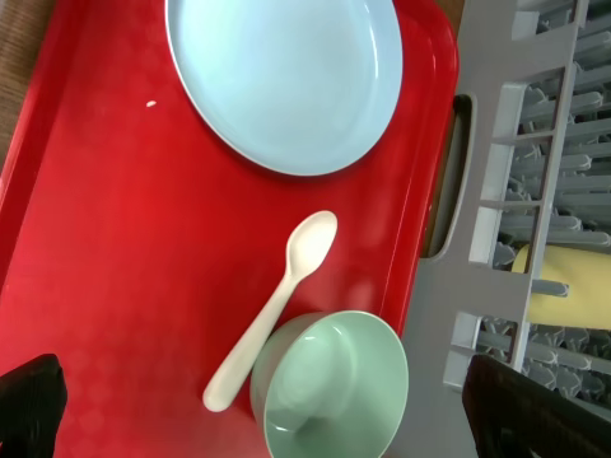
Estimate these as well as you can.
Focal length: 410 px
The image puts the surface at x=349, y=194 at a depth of 32.9 cm.
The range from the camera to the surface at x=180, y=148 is 25.7 cm.
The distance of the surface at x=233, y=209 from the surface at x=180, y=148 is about 5.3 cm.
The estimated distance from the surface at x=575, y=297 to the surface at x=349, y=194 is 20.4 cm.
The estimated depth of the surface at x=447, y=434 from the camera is 30.7 cm.
